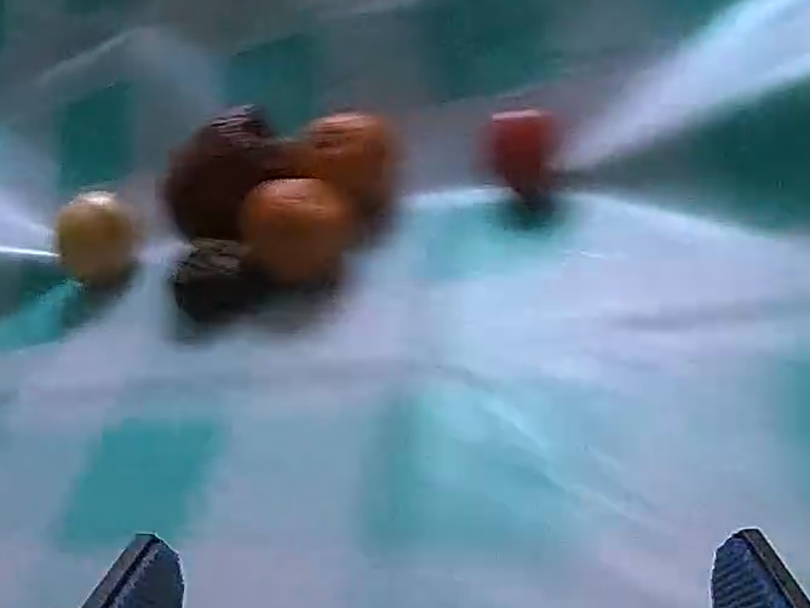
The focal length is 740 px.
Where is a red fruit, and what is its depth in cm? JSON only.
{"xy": [522, 141], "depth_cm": 28.4}
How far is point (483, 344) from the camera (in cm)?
24.0
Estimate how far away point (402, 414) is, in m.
0.224
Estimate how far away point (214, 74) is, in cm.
36.0
